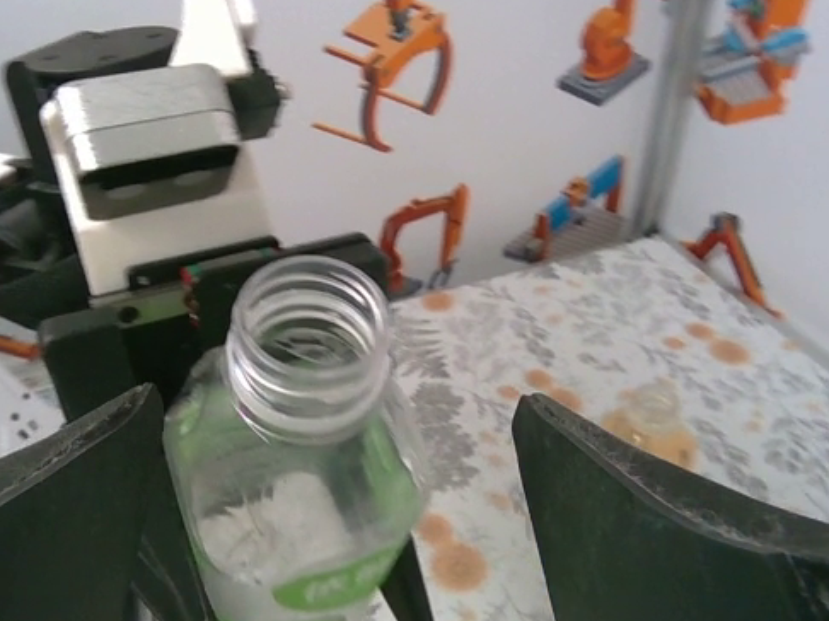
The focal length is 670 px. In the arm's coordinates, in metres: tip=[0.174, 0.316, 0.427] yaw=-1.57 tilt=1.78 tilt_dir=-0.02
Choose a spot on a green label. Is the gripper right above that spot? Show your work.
Green label: at (338, 587)
Spot straight below the gripper: (336, 406)
Offset right in the picture ≈ -0.002 m
Offset up in the picture ≈ -0.022 m
Picture right, in the arm's axes = (cos(yaw), sin(yaw)) = (cos(-1.57), sin(-1.57)) = (0.001, -1.000)
Picture up, in the arm's axes = (-sin(yaw), cos(yaw)) = (1.000, 0.001)
Move = offset right × picture right + offset up × picture up = -0.002 × (0.001, -1.000) + (-0.022) × (1.000, 0.001) = (-0.022, 0.002) m
New position = tip + move = (0.174, 0.316) + (-0.022, 0.002) = (0.152, 0.318) m
Length of the move = √((-0.022)² + 0.002²) = 0.022 m
Lined up (within 0.02 m)? 0.022 ≥ 0.02, so no
